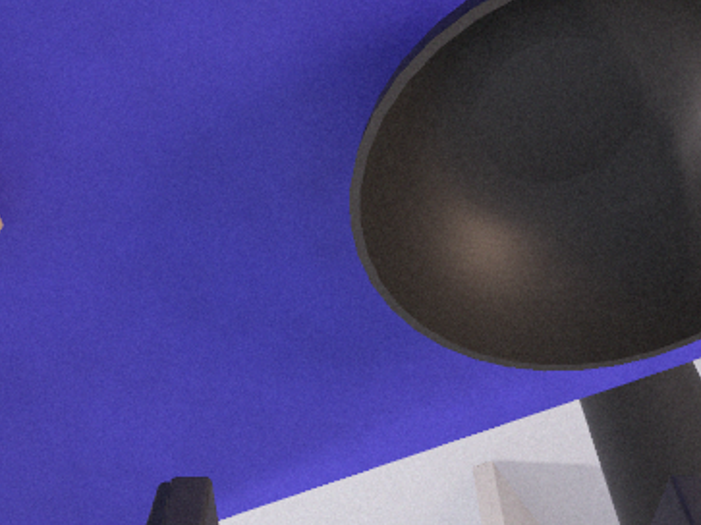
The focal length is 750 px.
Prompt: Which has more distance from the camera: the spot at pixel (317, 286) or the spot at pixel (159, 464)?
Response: spot at pixel (159, 464)

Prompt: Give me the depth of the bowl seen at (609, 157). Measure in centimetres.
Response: 26.2

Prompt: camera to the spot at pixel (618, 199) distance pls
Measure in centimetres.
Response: 26.9

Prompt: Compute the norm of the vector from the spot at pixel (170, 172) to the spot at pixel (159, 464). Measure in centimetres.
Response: 17.7

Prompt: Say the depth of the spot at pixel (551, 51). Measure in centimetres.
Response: 23.5

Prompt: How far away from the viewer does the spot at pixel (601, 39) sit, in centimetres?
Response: 23.3

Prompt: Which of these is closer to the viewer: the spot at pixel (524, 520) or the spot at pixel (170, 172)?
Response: spot at pixel (170, 172)

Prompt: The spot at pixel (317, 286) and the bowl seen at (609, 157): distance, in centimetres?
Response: 12.1

